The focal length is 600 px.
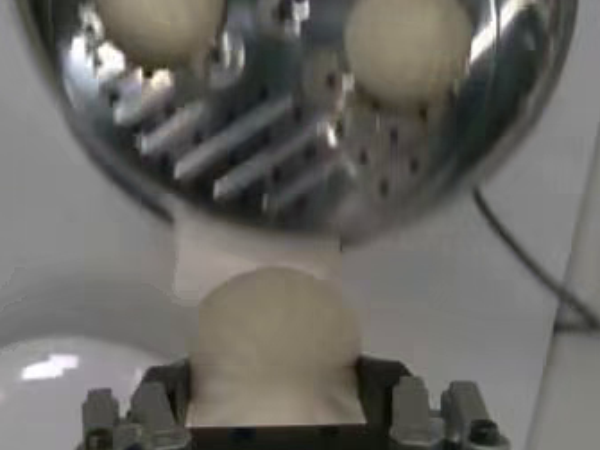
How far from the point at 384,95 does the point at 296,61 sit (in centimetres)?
5.9

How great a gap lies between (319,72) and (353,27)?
0.112ft

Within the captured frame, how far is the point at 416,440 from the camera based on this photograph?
152 mm

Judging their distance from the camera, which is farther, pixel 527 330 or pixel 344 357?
pixel 527 330

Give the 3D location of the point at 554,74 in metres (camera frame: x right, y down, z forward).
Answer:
(0.131, -0.078, 0.318)

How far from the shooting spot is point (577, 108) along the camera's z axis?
22.36 inches

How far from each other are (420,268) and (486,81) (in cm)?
19.4

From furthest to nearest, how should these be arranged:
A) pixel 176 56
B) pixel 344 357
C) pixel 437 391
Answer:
pixel 437 391, pixel 176 56, pixel 344 357

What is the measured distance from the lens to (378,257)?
0.521 metres

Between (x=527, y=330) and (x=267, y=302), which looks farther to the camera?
(x=527, y=330)

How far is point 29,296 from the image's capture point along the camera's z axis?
1.534ft

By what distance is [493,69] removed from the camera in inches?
14.76

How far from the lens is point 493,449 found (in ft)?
0.491

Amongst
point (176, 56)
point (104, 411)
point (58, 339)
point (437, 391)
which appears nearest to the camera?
point (104, 411)

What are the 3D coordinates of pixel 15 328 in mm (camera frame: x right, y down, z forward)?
(-230, 84, 462)

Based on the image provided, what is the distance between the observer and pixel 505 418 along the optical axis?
0.521 m

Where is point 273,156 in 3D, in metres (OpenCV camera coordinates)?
(-0.017, -0.041, 0.364)

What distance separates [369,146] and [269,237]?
0.107m

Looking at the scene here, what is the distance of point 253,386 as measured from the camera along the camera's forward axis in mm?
217

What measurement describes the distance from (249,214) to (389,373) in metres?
0.167

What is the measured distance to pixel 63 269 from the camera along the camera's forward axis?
0.475 m

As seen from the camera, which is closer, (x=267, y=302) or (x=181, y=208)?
(x=267, y=302)

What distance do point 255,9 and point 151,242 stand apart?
0.213 meters
